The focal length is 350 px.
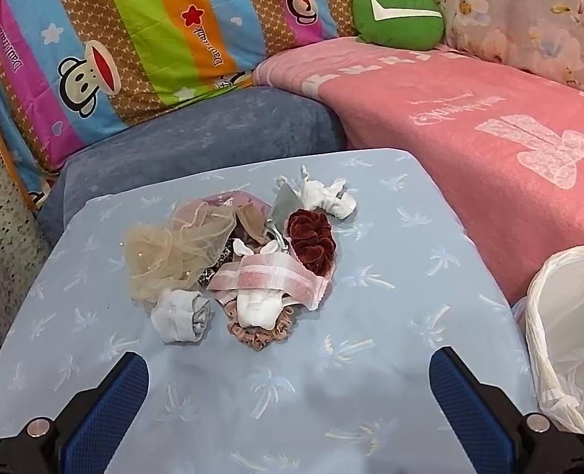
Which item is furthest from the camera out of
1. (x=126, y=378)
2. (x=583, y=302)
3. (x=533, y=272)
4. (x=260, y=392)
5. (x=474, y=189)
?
(x=474, y=189)

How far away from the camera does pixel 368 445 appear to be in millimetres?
236

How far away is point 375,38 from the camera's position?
1118 millimetres

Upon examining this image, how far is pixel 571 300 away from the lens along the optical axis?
0.347 metres

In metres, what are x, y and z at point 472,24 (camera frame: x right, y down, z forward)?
(0.627, -0.748, 0.918)

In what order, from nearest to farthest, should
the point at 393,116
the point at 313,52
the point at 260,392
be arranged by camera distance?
1. the point at 260,392
2. the point at 393,116
3. the point at 313,52

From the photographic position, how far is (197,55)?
0.932 meters

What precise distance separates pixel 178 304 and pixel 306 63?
0.910 m

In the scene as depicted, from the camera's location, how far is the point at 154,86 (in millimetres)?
921

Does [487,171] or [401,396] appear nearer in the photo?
[401,396]

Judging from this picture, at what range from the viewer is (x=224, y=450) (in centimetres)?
24.8

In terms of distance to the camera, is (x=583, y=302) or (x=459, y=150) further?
(x=459, y=150)

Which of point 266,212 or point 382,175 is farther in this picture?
point 382,175

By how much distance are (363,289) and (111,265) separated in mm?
358

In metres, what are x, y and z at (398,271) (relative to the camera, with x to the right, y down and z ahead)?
(0.120, 0.038, 0.374)

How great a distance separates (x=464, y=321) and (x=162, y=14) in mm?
1026

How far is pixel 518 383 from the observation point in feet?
0.802

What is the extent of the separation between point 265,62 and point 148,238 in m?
0.933

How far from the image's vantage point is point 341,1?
1069mm

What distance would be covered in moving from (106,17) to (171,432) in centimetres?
98.9

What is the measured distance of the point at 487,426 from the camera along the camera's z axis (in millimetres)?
68

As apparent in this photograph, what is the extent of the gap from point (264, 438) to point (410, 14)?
52.69 inches

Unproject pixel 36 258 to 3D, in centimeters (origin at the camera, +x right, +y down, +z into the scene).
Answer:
(-74.8, 5.3, 80.9)
